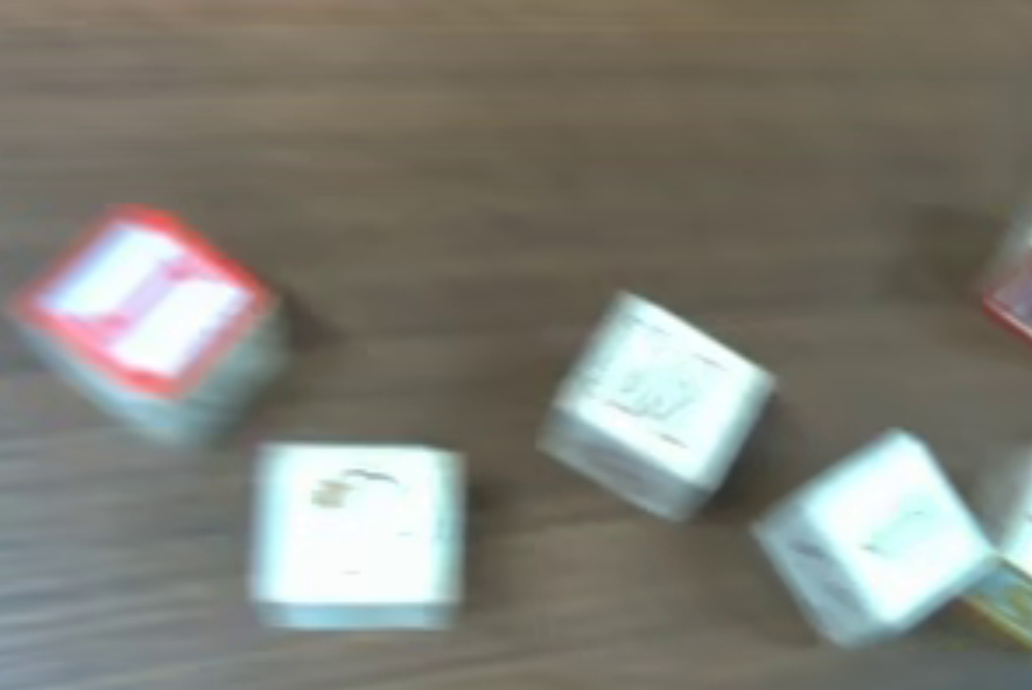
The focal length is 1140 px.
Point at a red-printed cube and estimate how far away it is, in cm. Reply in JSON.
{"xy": [152, 320], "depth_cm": 21.7}
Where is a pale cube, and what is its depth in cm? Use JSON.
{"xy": [358, 534], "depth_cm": 21.3}
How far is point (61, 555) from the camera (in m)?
0.227
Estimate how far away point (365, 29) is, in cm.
28.8
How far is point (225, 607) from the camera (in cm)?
23.0
